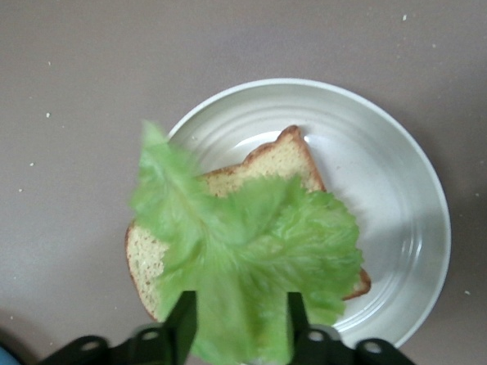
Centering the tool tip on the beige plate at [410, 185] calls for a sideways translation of 98 mm right.
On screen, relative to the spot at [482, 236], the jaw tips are lower.
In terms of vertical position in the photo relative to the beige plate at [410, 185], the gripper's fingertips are further down.
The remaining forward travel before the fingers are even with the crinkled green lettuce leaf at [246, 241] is 30 mm.
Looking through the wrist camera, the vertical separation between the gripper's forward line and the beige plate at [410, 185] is 62 mm up.
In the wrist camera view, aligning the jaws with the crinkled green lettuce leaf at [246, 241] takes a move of 1 mm right and 28 mm up.
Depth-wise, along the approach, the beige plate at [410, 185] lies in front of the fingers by 30 mm.
